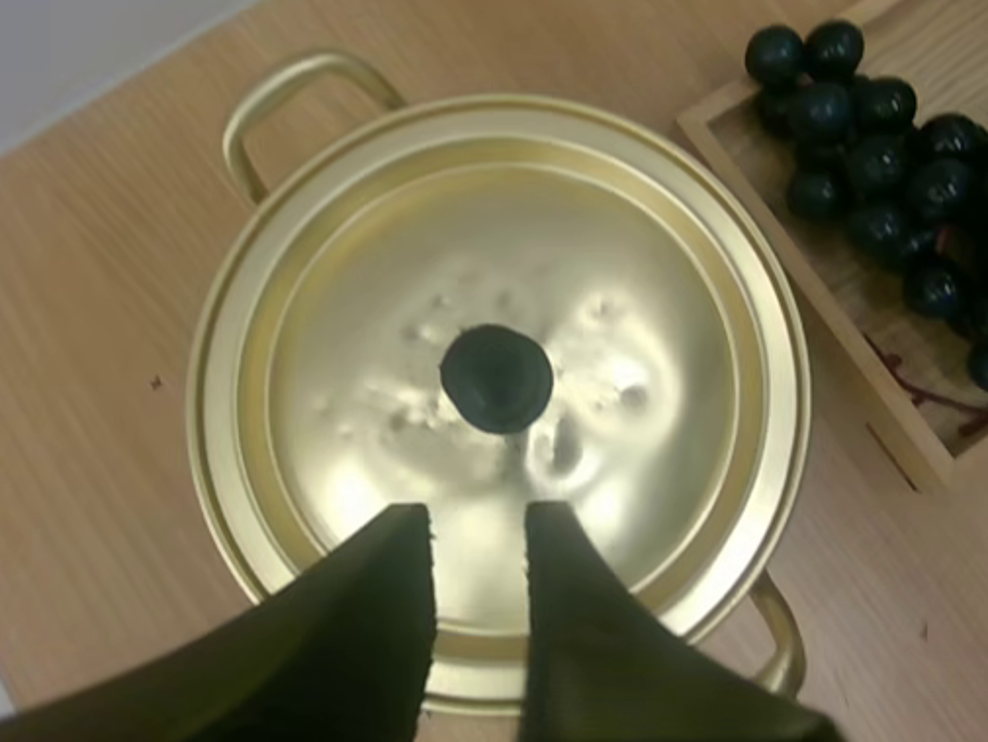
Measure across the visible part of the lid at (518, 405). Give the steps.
Actual span ≈ 17.1 cm
Opposite edges: (244, 236), (765, 557)
Span in the image = √((765 − 244)² + (557 − 236)²) = 612 px
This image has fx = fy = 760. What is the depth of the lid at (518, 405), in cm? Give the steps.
Distance = focal length × actual span / span in the image = 760 × 17.1 / 612 = 21.2 cm
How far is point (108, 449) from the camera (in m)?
0.28
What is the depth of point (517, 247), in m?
0.22
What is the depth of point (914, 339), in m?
0.28
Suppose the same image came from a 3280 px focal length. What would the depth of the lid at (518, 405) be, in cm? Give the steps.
Distance = focal length × actual span / span in the image = 3280 × 17.1 / 612 = 91.6 cm
